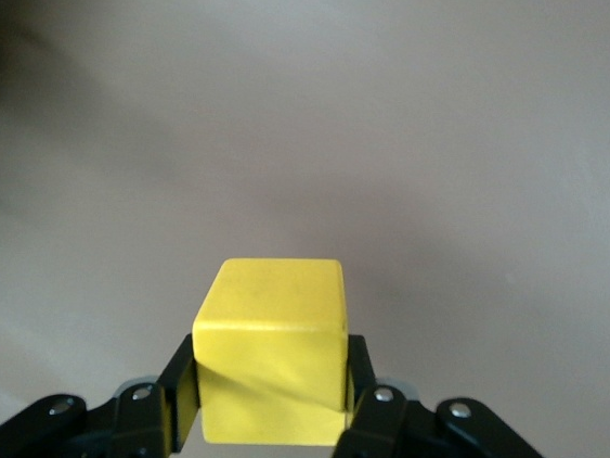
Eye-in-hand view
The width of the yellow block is 47 mm.
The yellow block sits 127 mm from the camera.
